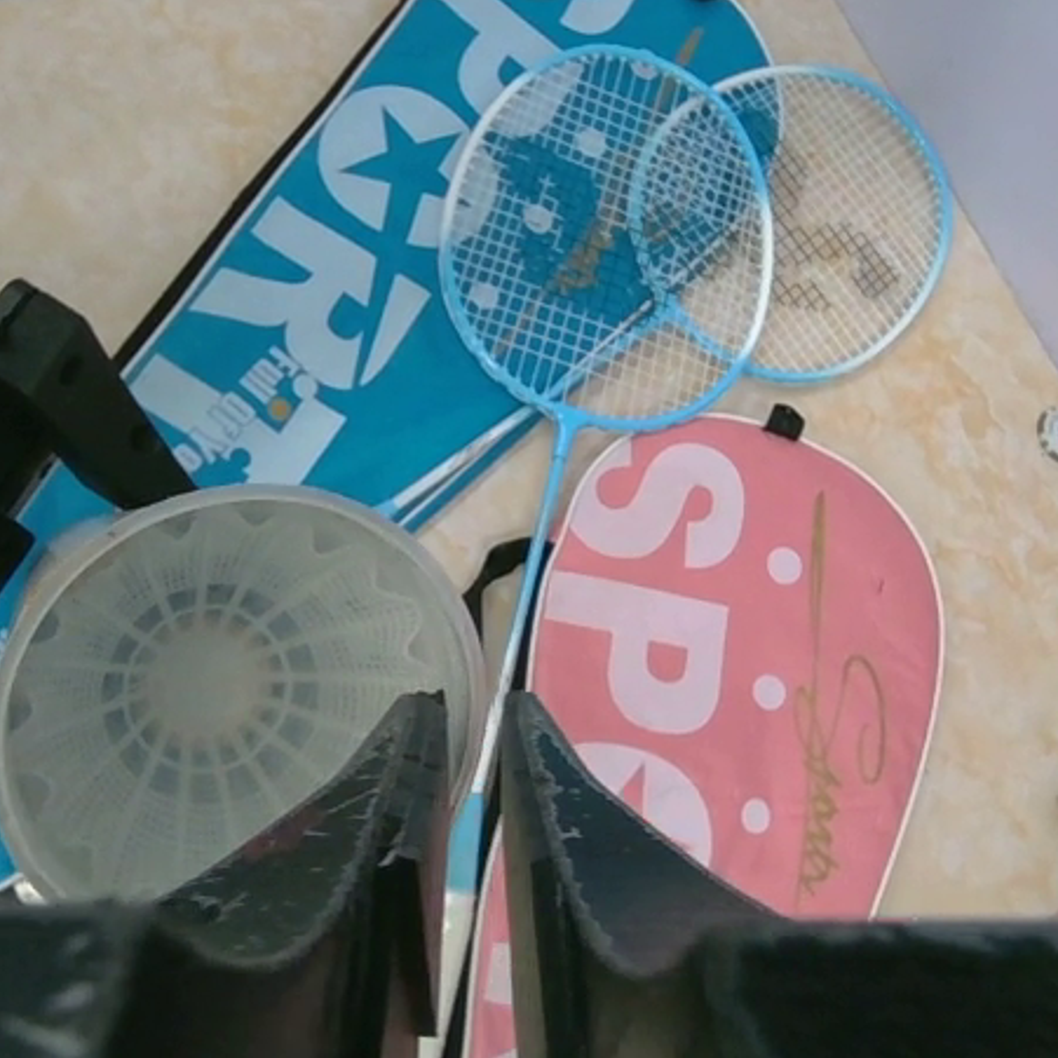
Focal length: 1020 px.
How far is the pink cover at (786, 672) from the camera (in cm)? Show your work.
True size: about 23.0 cm
Opposite edges: (544, 592), (931, 721)
Size in the image = sqrt((931 - 544)^2 + (721 - 592)^2) = 408 px
Depth = focal length * true size / size in the image = 1020 * 23.0 / 408 = 57.5 cm
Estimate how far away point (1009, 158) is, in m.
0.648
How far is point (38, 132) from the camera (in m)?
0.556
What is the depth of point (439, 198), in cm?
58.7
